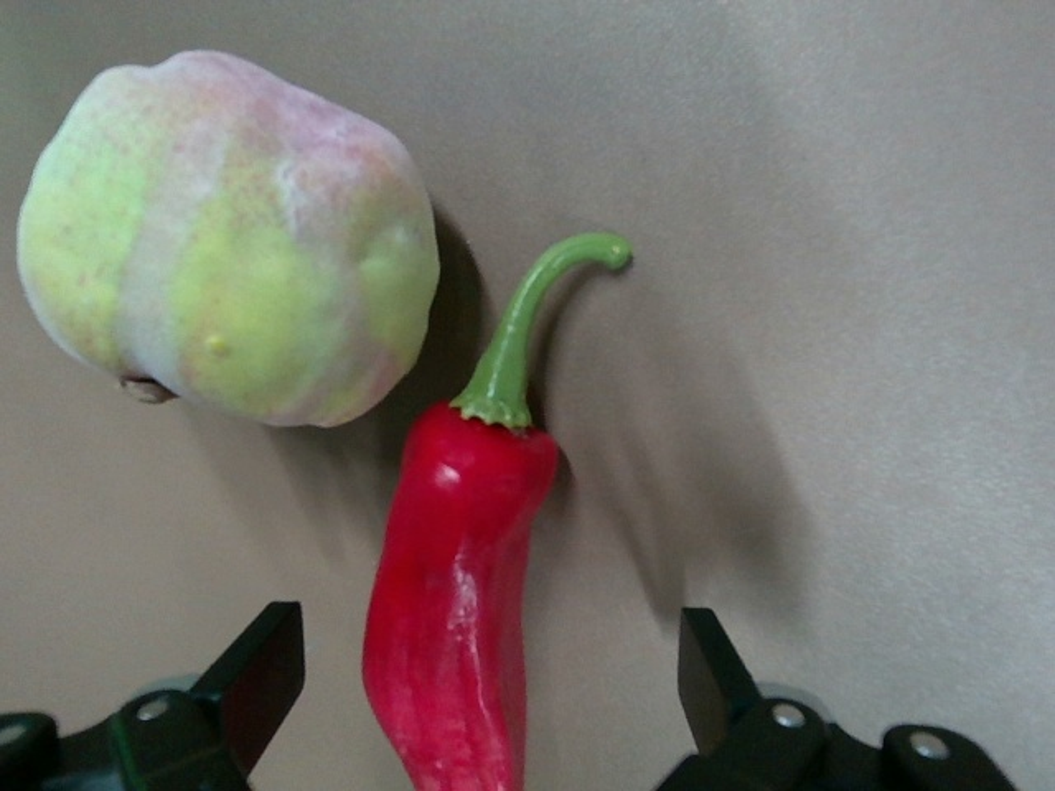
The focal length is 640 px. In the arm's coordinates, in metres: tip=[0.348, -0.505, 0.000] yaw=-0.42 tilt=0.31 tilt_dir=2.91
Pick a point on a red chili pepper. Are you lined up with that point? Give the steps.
Red chili pepper: at (455, 617)
Where the gripper would land: (492, 644)
Error right in the picture: about 0.004 m
Error up in the picture: about 0.023 m
Picture right, in the arm's axes = (cos(yaw), sin(yaw)) = (cos(-0.42), sin(-0.42)) = (0.913, -0.408)
Picture up, in the arm's axes = (-sin(yaw), cos(yaw)) = (0.408, 0.913)
Move = error right * picture right + error up * picture up = 0.004 * (0.913, -0.408) + 0.023 * (0.408, 0.913) = (0.013, 0.019) m
New position = tip + move = (0.348, -0.505) + (0.013, 0.019) = (0.361, -0.486) m
Distance to move = sqrt(0.013^2 + 0.019^2) = 0.023 m
Lined up (within 0.02 m)? 0.023 >= 0.02, so no
